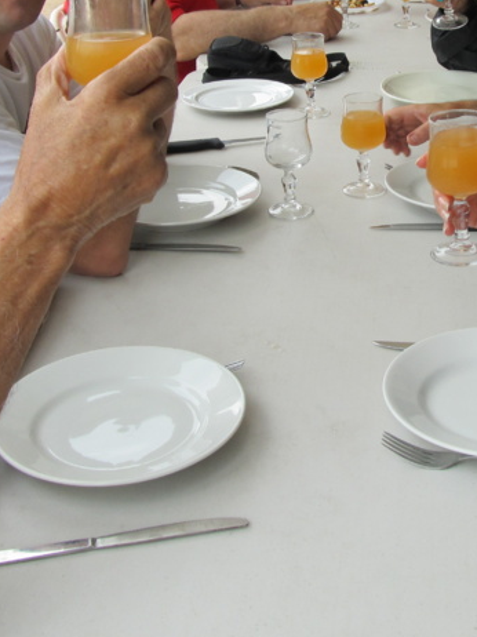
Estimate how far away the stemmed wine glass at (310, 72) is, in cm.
270.1
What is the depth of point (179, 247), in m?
1.861
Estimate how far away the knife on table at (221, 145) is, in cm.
238.7
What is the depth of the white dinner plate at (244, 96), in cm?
277.9
